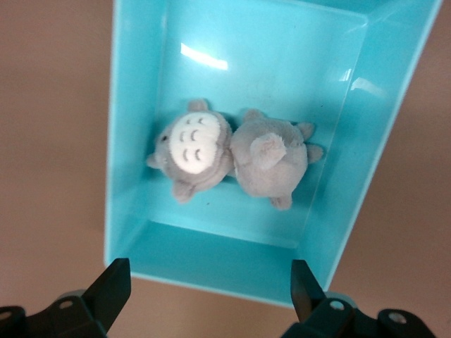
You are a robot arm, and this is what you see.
Pointing the fingers straight at the grey plush at pixel (271, 161) calls for a shift of 5 centimeters right and 6 centimeters up.
From the hand camera's perspective, the white-faced plush at pixel (194, 151) is offset from the gripper centerline by 7 centimeters up.
The end effector reaches the blue container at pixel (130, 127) with its fingertips after moving 9 centimeters left, 10 centimeters up and 13 centimeters forward.
The side-to-side move that centers the gripper on the white-faced plush at pixel (194, 151) is 2 centimeters left.
The forward offset of the white-faced plush at pixel (194, 151) from the gripper's fingertips along the approach axis is 12 centimeters.
